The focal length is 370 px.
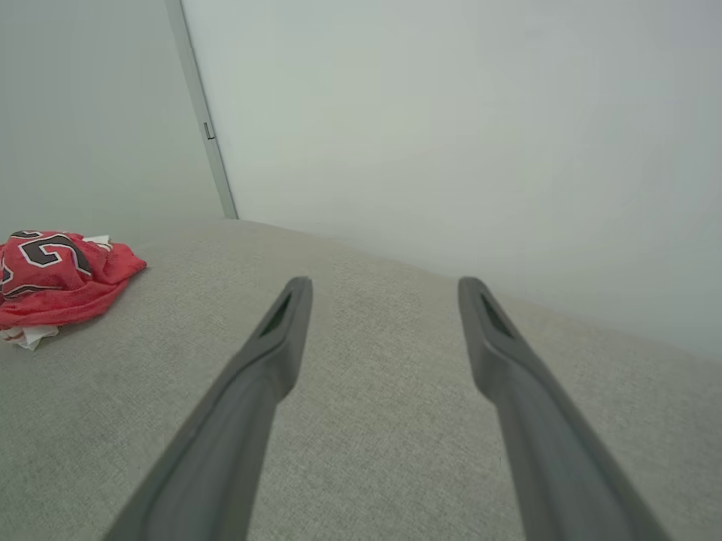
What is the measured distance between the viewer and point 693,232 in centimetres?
38.4

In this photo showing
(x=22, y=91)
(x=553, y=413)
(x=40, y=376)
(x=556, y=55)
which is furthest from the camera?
(x=22, y=91)

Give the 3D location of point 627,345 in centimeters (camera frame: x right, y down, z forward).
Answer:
(24.6, 6.9, 32.3)

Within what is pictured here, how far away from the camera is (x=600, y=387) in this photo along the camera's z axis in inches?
10.77

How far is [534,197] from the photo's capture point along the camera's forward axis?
0.48 m

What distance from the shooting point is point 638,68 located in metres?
0.36

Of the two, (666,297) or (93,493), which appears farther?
(666,297)

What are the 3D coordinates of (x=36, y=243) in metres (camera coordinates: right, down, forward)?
(-0.321, -0.027, 0.368)

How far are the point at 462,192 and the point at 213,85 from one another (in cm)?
58.4

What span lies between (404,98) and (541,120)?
19.8cm

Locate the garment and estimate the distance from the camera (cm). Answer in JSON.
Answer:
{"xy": [50, 274], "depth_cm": 35.5}

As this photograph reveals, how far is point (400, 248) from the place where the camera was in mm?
651

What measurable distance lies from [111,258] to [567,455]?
0.50 metres

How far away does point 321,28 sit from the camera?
1.856 feet

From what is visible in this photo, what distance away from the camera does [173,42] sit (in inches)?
28.41

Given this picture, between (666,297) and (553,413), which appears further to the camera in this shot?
(666,297)

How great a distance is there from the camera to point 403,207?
610mm

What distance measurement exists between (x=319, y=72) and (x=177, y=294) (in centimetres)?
42.1
